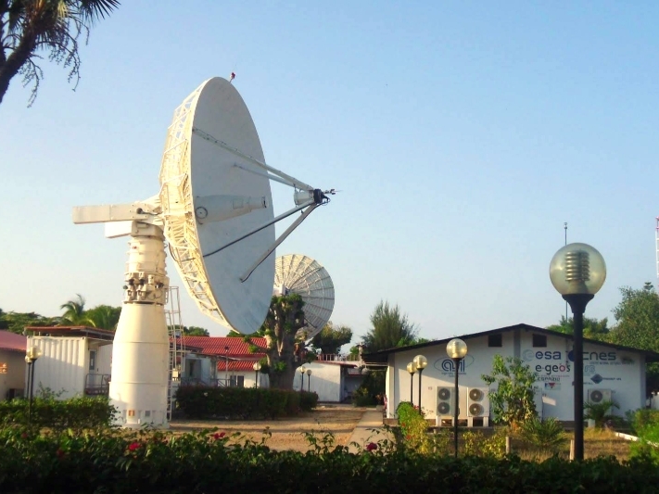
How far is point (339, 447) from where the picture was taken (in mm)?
8298

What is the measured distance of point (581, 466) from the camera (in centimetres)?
770

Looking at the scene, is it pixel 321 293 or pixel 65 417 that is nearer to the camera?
pixel 65 417

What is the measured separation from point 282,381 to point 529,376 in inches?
851

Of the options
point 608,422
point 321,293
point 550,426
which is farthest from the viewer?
point 321,293

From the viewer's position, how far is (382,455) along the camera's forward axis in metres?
8.11

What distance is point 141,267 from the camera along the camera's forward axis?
81.1ft

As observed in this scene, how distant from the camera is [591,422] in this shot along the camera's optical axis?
2976cm

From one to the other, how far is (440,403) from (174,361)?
10264 millimetres

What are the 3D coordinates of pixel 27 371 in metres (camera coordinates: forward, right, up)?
(34.82, -12.81, -5.26)

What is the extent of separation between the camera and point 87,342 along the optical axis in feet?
112

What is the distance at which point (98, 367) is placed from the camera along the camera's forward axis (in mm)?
36061

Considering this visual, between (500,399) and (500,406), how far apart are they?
0.24 metres

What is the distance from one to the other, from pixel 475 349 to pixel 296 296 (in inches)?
609

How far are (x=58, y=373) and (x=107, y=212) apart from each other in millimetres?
11681

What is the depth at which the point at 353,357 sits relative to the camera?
7946 cm

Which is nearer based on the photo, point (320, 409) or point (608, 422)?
point (608, 422)

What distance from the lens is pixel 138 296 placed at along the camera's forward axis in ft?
80.7

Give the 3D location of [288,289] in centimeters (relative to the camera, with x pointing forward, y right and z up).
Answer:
(4776, -237, -247)

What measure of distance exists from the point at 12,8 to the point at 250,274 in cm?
1322

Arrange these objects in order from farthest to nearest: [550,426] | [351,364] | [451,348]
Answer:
[351,364], [550,426], [451,348]

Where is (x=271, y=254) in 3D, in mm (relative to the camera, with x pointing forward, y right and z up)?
(25234, -1790, -227)

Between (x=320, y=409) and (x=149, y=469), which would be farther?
(x=320, y=409)
